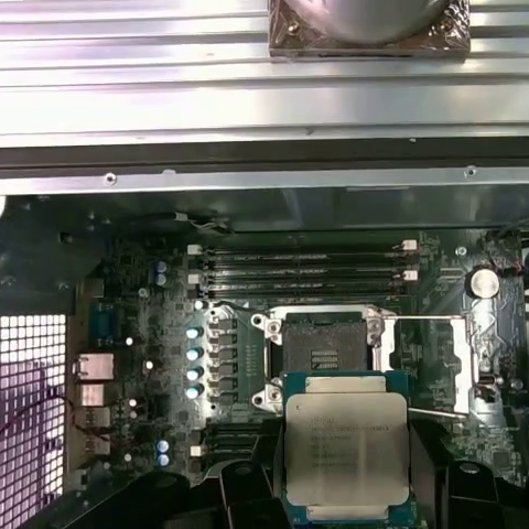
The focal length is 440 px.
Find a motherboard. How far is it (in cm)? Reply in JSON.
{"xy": [204, 319], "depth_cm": 31.1}
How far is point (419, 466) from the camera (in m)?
0.136
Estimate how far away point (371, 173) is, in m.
0.166
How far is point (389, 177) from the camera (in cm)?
16.6
